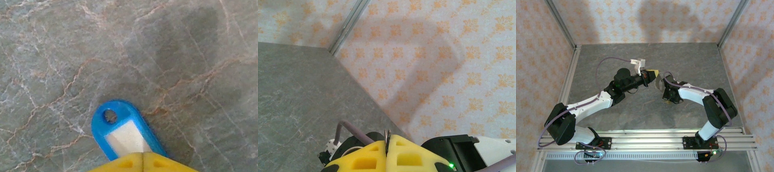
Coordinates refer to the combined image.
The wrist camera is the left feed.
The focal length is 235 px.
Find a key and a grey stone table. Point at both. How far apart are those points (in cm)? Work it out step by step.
Key: pixel (119, 126), depth ≈ 9.3 cm
Grey stone table: pixel (237, 23), depth ≈ 8.5 cm
Difference in the image plane ≈ 5.9 cm
Depth difference = 9.3 − 8.5 = 0.8 cm
Distance = √(difference in the image plane² + depth difference²) = √(5.9² + 0.8²) = 6.0 cm
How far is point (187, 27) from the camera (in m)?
0.09
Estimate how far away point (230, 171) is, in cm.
9.4
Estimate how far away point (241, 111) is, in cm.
9.0
